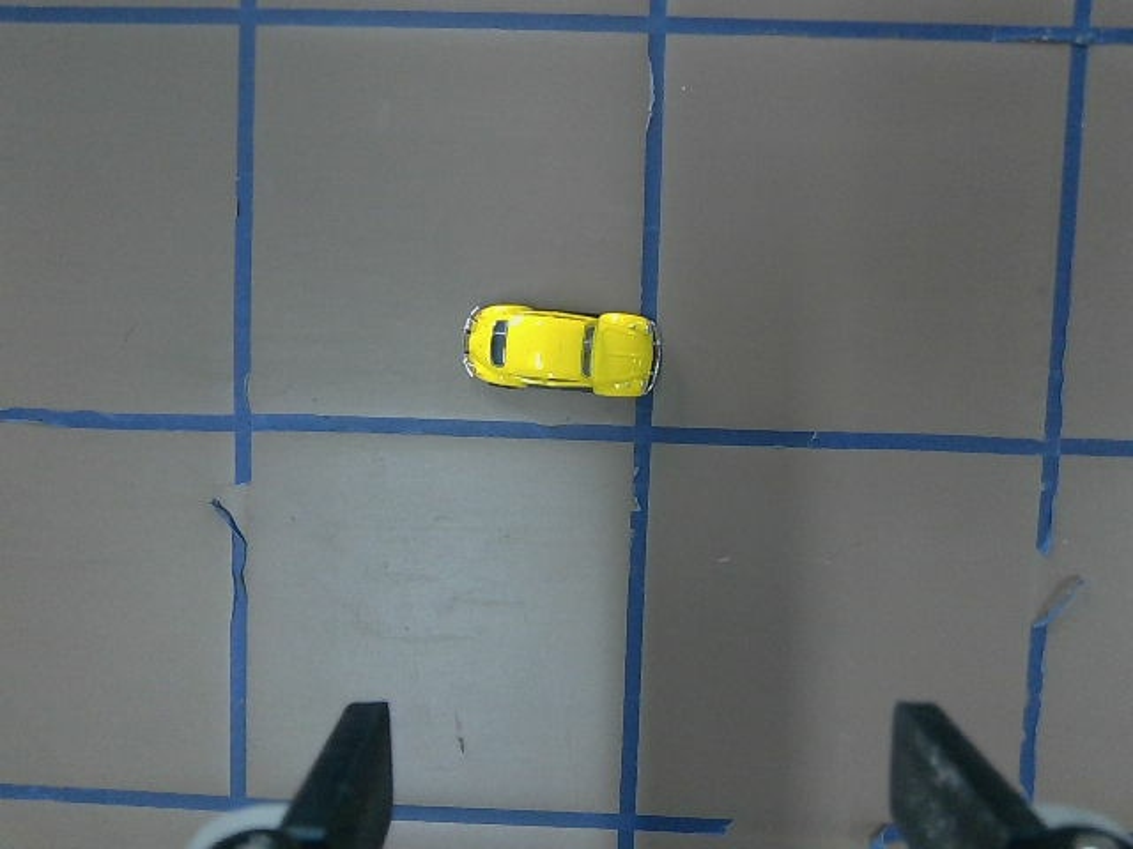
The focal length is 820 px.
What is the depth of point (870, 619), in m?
0.493
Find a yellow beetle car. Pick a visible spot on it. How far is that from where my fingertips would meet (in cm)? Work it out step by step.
Where the fingertips would meet: at (635, 721), depth ≈ 16.0 cm
Yellow beetle car: at (517, 345), depth ≈ 44.8 cm
Forward = object depth - fingertip depth = 44.8 - 16.0 = 28.8 cm
Right of the fingertips ≈ -4.2 cm
Down from the fingertips ≈ -10.2 cm
Straight-line distance = √(forward² + right² + down²) = √(28.8² + (-4.2)² + (-10.2)²) = 30.8 cm
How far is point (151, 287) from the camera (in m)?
0.489
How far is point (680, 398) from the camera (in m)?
0.488
